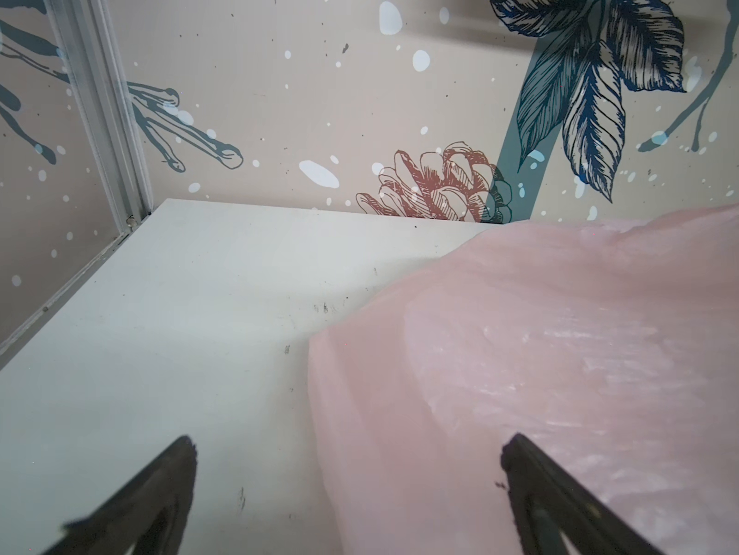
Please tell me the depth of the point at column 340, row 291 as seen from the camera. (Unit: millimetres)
That's 340 mm.
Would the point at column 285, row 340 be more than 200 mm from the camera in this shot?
yes
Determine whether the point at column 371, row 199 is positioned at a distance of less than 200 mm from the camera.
no
